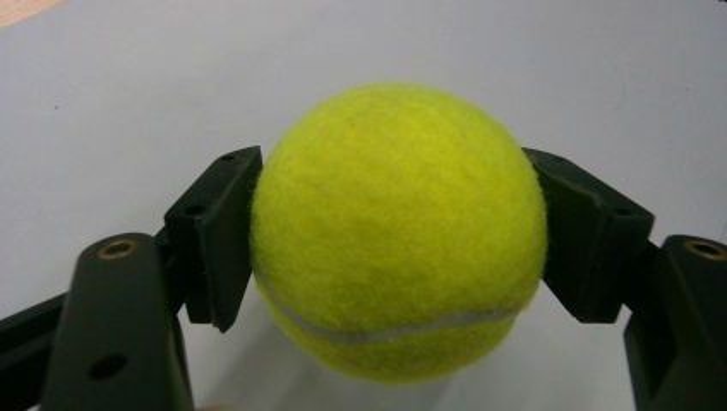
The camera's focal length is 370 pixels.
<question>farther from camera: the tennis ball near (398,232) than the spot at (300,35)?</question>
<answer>No</answer>
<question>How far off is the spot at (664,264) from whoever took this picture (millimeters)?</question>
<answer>70 millimeters</answer>
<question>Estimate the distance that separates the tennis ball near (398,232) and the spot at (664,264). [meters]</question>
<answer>0.051 meters</answer>
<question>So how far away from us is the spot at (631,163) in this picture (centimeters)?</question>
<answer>18.3 centimeters</answer>
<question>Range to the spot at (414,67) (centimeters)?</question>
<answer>18.8 centimeters</answer>
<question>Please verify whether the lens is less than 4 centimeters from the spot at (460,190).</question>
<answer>No</answer>
